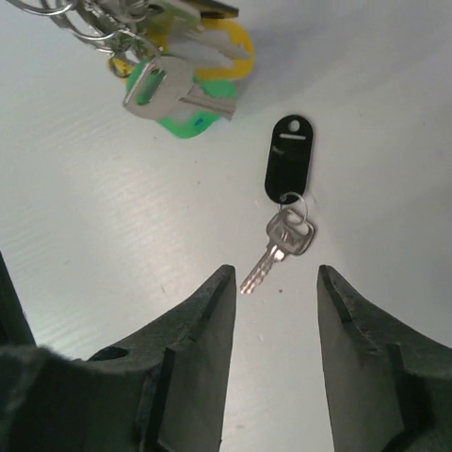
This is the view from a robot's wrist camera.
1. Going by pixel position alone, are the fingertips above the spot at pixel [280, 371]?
Yes.
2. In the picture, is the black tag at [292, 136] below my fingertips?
No.
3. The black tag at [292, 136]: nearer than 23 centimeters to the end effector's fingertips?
Yes
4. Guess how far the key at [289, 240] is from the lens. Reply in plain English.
Roughly 21.7 centimeters.
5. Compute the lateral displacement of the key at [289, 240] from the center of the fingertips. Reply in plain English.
0.7 centimeters right to line up with the key at [289, 240].
